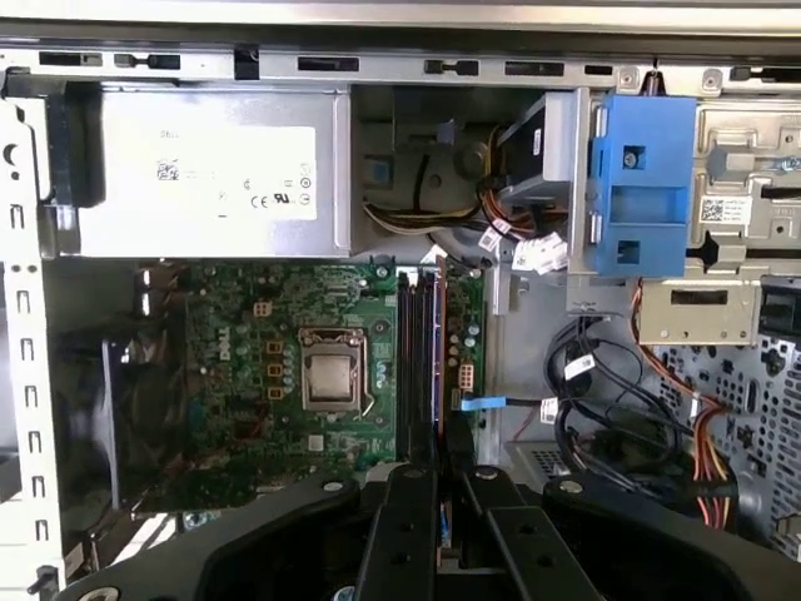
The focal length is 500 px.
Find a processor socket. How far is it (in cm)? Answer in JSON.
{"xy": [332, 351], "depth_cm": 38.5}
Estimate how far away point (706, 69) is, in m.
0.223
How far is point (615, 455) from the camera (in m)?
0.378
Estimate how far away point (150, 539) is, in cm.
35.8
